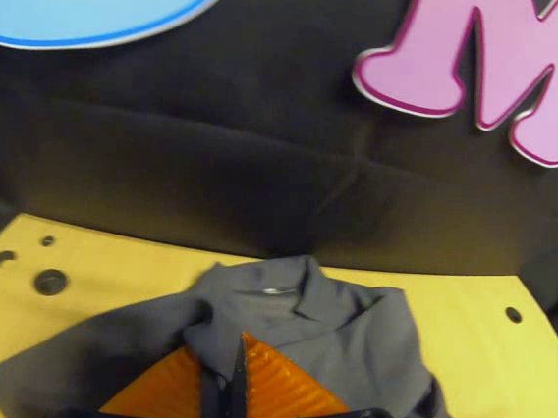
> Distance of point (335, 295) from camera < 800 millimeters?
yes
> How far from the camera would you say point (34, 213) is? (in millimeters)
397 millimeters
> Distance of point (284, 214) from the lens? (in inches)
15.1 inches
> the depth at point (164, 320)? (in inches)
13.6 inches
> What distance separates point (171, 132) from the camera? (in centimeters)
27.9 centimeters
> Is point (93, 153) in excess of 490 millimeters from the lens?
no
